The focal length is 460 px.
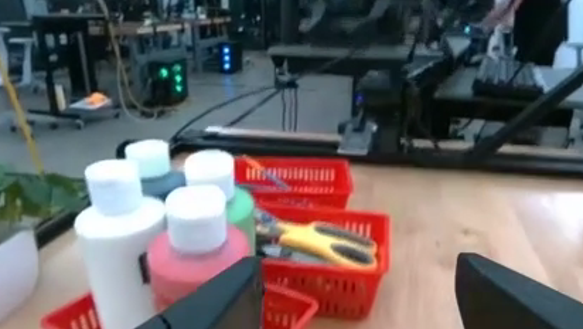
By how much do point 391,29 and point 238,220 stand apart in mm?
403

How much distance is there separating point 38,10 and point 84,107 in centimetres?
88.8

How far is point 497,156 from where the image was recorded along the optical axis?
75.0 cm

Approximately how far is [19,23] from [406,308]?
4.51 m

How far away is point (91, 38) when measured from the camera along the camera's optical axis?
454.2 cm

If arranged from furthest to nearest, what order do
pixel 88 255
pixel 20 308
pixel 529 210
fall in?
pixel 529 210
pixel 20 308
pixel 88 255

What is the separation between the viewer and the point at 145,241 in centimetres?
25.1

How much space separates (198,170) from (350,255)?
0.20 meters

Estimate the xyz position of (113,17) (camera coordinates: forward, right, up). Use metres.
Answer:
(4.604, -1.721, 1.418)

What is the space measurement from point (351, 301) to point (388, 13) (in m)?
0.36

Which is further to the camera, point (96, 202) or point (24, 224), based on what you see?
point (24, 224)

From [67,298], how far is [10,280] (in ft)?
0.17

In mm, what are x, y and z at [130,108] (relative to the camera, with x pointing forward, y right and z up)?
(4813, -1641, 567)

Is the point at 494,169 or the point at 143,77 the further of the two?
the point at 143,77

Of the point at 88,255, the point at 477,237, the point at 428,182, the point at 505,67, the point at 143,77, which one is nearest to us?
the point at 88,255

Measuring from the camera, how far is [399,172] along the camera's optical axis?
735mm

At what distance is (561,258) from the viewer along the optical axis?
0.47 m

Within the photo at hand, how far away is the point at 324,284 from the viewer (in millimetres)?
364

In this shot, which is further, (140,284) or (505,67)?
(505,67)

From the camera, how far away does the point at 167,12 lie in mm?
5199

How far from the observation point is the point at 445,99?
1.04m

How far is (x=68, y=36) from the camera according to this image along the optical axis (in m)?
4.32

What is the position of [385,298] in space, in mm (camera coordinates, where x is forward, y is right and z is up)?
(412, 87, -123)
